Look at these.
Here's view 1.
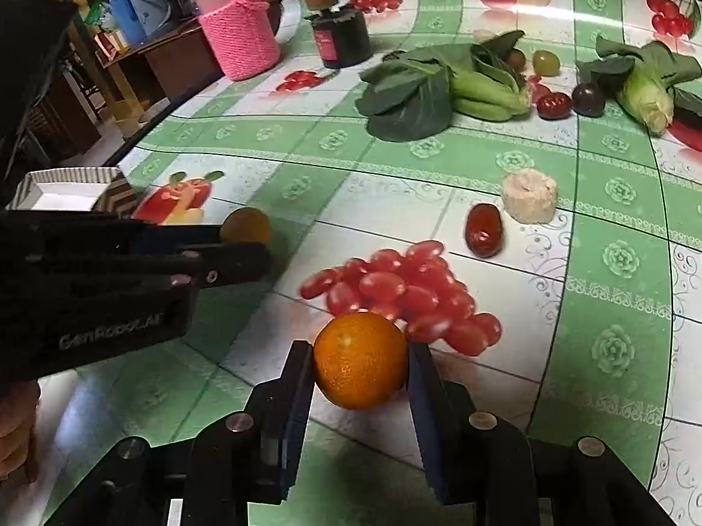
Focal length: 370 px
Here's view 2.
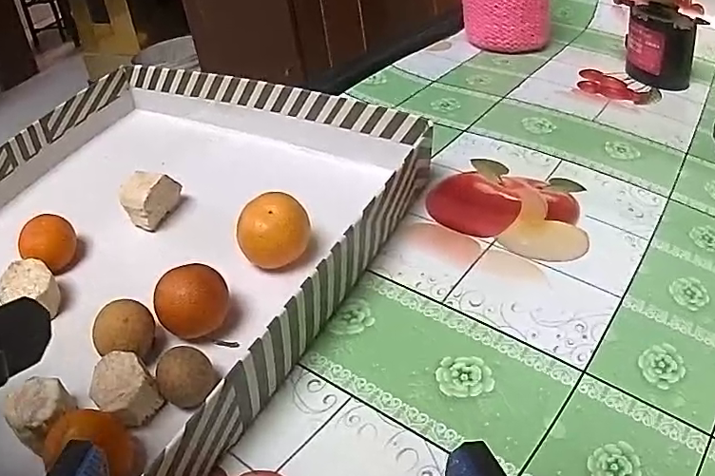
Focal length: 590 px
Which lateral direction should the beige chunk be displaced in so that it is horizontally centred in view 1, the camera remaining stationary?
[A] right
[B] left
[B]
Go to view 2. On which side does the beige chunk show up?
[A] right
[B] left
[B]
